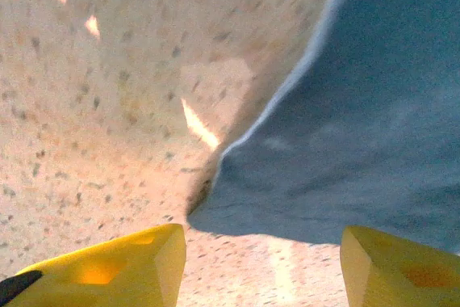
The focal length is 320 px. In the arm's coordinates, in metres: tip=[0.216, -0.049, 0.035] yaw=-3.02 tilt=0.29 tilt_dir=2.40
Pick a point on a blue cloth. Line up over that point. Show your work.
Blue cloth: at (388, 133)
Where the gripper would land: (248, 171)
Offset right in the image ~ 0.052 m
Offset up in the image ~ 0.010 m
Image right, in the arm's axes = (cos(yaw), sin(yaw)) = (cos(-3.02), sin(-3.02)) = (-0.993, -0.121)
Image up, in the arm's axes = (-sin(yaw), cos(yaw)) = (0.121, -0.993)
Move = offset right * image right + offset up * image up = 0.052 * (-0.993, -0.121) + 0.010 * (0.121, -0.993) = (-0.050, -0.016) m
Target = tip + move = (0.216, -0.049) + (-0.050, -0.016) = (0.166, -0.065) m
Length of the move = sqrt((-0.050)**2 + (-0.016)**2) = 0.052 m
Lined up already (within 0.02 m)? 0.052 >= 0.02, so no
